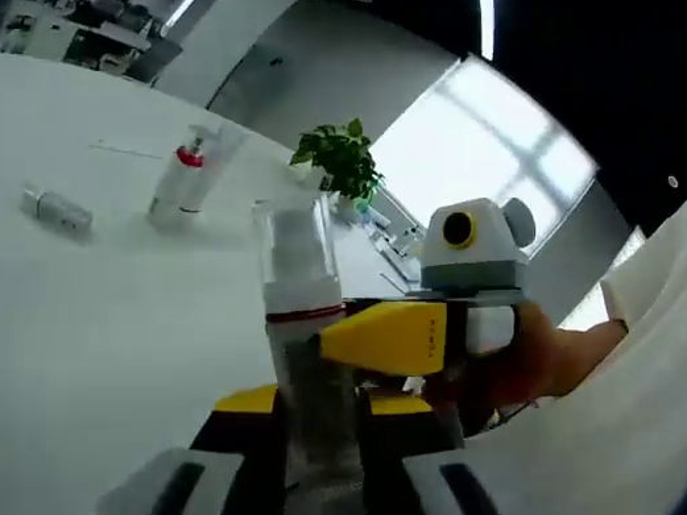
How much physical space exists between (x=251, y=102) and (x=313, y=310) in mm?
3707

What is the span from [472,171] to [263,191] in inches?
83.28

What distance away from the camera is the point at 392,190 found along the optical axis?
252.7 centimetres

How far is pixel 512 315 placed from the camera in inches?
4.51

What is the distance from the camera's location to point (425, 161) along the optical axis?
7.888 ft

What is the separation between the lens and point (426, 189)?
7.912ft

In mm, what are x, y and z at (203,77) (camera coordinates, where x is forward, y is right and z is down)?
(2228, -1449, -1945)

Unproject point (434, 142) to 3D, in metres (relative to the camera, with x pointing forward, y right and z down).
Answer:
(2.360, 0.865, -1.071)

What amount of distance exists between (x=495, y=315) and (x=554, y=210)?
2.678 meters

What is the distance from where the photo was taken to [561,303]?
6.289 feet

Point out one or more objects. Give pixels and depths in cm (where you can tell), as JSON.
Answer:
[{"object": "white pump bottle", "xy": [298, 307], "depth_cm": 9.1}, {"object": "potted plant", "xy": [340, 162], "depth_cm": 101.1}, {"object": "small bottle", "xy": [57, 210]}, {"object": "white tube", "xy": [219, 154], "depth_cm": 35.5}, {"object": "white table", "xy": [96, 340], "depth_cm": 18.2}]

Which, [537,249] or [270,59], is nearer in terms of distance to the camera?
[537,249]

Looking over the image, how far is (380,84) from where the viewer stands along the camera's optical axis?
8.109ft

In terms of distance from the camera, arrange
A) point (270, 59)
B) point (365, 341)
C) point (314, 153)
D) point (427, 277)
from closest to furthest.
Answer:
point (365, 341) < point (427, 277) < point (314, 153) < point (270, 59)

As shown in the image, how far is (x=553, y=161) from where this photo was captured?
6.361 feet

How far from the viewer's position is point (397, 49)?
2381 millimetres

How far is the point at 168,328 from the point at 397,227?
2332 millimetres

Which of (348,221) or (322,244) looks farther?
(348,221)
